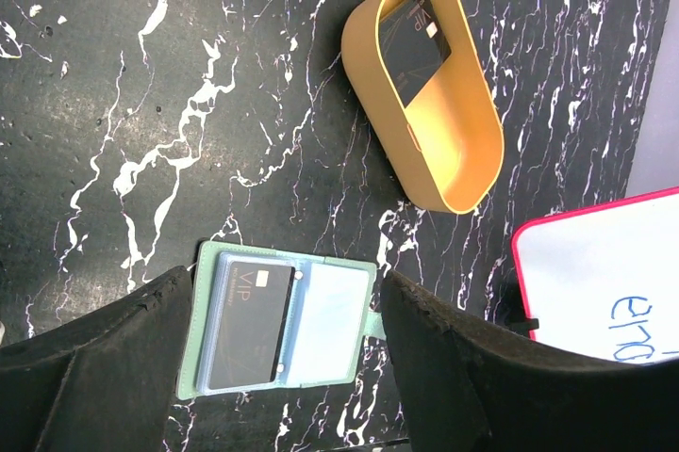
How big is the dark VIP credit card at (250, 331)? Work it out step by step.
True size ≈ 8.5 cm
Endpoints: (241, 385), (262, 263)
Size in pixels = sqrt((262 - 241)^2 + (385 - 263)^2) = 124 px
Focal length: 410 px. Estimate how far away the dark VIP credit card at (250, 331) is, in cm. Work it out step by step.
Distance = focal length * true size / size in pixels = 410 * 8.5 / 124 = 28.1 cm
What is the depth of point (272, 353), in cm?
28.8
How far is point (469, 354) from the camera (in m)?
0.077
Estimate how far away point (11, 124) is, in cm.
20.0
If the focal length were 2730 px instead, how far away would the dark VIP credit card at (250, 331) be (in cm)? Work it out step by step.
Distance = focal length * true size / size in pixels = 2730 * 8.5 / 124 = 187.1 cm
